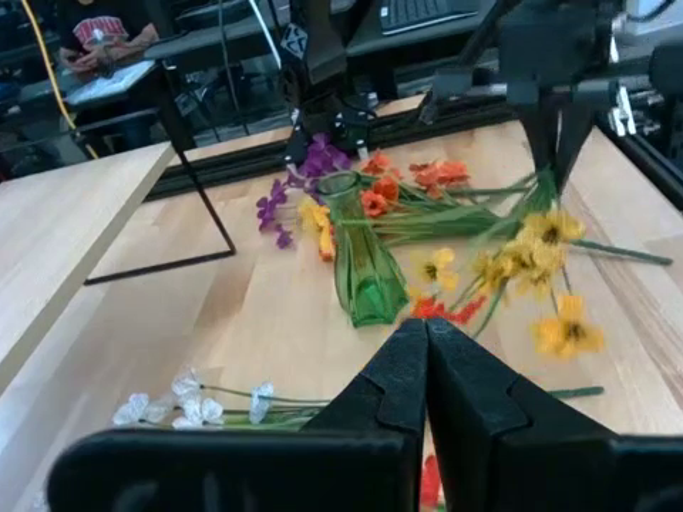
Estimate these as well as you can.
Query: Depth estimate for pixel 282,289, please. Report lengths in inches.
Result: Maybe 19 inches.
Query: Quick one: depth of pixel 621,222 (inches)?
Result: 17 inches, roughly.
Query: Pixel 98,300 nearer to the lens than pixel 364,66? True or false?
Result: True
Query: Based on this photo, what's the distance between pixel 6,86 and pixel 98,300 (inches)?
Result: roughly 96 inches
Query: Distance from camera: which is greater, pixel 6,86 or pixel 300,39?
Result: The farther one is pixel 6,86.
